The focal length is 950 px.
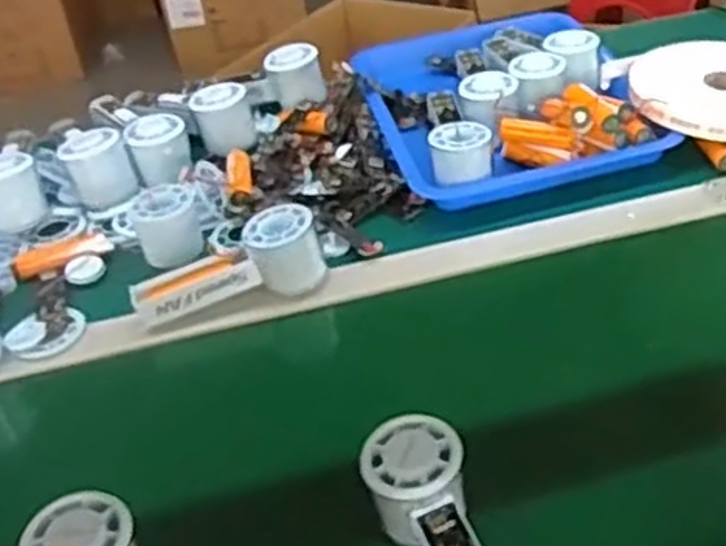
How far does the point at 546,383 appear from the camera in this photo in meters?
0.802

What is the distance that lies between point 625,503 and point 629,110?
0.385 m

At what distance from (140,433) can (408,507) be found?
0.348 m

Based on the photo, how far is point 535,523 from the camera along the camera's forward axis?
1.908 feet

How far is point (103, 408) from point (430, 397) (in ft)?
0.869

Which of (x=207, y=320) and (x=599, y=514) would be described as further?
(x=207, y=320)

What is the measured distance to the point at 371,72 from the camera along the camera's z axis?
1.016m

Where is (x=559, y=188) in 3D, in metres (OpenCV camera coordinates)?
(0.171, -0.074, 0.815)

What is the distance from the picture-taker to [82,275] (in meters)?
0.815

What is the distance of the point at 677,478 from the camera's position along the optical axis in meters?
0.574

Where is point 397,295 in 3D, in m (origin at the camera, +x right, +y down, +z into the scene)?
(0.029, 0.018, 0.786)

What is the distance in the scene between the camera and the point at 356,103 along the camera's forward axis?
0.988 metres

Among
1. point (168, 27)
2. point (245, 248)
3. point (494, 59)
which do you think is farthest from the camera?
point (168, 27)

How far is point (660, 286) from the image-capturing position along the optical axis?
0.777 meters

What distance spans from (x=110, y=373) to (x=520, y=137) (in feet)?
1.326

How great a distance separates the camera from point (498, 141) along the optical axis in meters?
0.860

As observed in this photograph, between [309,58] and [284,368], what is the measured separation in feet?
1.162

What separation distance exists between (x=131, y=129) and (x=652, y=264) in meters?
0.490

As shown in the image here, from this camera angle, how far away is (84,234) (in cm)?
85.3

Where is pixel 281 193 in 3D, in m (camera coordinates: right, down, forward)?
(-0.074, -0.074, 0.885)

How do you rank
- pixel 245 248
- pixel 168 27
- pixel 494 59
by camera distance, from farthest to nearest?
pixel 168 27 > pixel 494 59 > pixel 245 248

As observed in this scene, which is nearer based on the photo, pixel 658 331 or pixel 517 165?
pixel 658 331

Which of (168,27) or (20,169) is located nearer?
(20,169)
